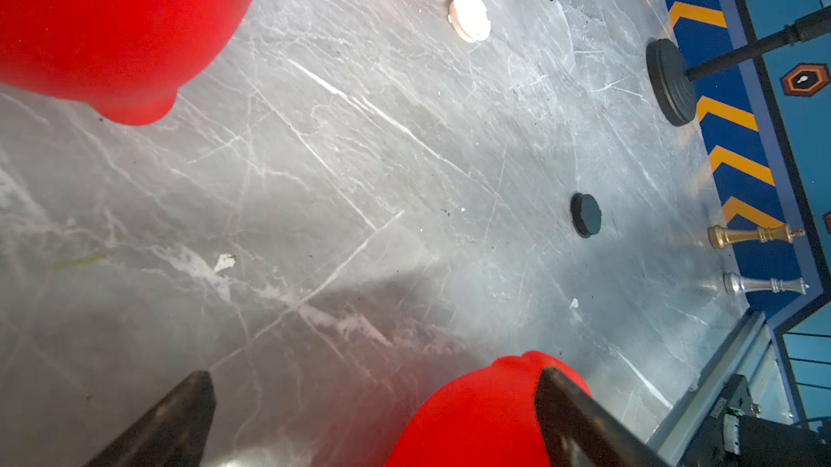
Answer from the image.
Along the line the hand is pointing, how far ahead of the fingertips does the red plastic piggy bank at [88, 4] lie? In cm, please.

0.7

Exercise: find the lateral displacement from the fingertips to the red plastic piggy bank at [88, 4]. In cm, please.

5.2 left

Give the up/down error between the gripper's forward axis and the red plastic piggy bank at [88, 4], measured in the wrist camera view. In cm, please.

9.0 up

